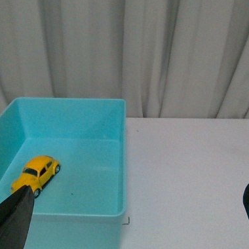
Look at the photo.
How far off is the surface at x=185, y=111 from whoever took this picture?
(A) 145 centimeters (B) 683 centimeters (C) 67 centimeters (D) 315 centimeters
(C) 67 centimeters
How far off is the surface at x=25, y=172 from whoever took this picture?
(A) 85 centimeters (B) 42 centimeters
(B) 42 centimeters
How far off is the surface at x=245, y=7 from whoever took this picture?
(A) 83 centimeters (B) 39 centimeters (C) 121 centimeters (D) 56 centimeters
(D) 56 centimeters
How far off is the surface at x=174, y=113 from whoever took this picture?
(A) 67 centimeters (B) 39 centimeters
(A) 67 centimeters
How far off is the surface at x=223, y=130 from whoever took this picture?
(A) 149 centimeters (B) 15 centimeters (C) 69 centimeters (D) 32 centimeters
(C) 69 centimeters
